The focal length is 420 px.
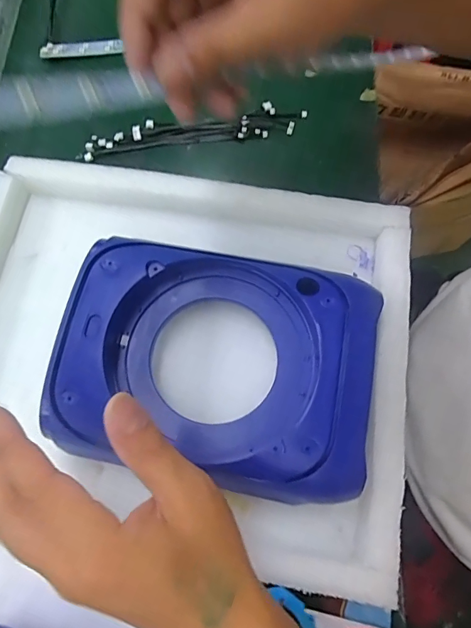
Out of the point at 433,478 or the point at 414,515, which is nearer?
the point at 433,478

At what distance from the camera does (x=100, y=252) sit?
1.035ft

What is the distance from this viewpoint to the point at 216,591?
0.649ft

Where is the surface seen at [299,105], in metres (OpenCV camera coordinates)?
(0.064, -0.208, 0.423)

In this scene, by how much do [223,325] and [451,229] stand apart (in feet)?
2.919

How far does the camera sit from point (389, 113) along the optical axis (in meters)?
0.806

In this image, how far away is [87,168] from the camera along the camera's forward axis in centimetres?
36.8

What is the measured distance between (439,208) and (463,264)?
332 millimetres

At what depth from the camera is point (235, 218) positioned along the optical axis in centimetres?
37.3

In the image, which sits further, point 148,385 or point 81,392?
point 148,385

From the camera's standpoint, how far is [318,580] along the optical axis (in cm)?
27.3

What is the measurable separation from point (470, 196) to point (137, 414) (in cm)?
87.4

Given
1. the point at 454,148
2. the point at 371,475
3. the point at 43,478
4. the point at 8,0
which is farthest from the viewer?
the point at 454,148

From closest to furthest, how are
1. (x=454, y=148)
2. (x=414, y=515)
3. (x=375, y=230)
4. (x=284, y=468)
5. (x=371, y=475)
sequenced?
(x=284, y=468)
(x=371, y=475)
(x=375, y=230)
(x=414, y=515)
(x=454, y=148)

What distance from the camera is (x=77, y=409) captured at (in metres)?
0.284

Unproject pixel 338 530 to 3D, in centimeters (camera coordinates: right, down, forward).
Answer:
(7.2, 15.3, 30.2)

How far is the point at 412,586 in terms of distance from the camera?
1.411 ft

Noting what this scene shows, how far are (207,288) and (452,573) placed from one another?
0.374 meters

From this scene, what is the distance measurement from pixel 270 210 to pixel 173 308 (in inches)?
4.79

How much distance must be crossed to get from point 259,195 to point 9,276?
22.8cm

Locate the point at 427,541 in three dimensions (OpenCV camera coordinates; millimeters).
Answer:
(189, 225, 426)

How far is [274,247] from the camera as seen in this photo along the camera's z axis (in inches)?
15.01

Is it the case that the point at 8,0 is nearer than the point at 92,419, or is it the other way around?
the point at 92,419
